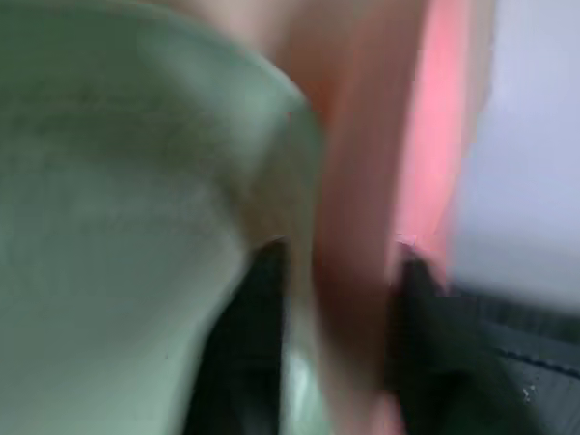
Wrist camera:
Along the optical axis, what's the offset from the spot at pixel (364, 328) to the green plate seen at (128, 230)? Answer: 4.2cm
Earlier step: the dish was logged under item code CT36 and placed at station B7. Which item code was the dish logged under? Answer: The dish was logged under item code CT36.
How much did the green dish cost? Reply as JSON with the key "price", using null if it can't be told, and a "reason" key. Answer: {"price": null, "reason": "The photo doesn't show what the dish cost."}
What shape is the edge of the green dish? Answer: Curved and rounded
i need the depth for the spot at pixel (281, 127) Answer: 12.2cm
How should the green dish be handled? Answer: Hold it gently by the rim and keep it level, in case it is breakable.
Need the camera-distance difference: the spot at pixel (248, 203) minus the spot at pixel (397, 302). Answer: 6.1cm
what depth is the spot at pixel (450, 395) at Answer: 6.2cm
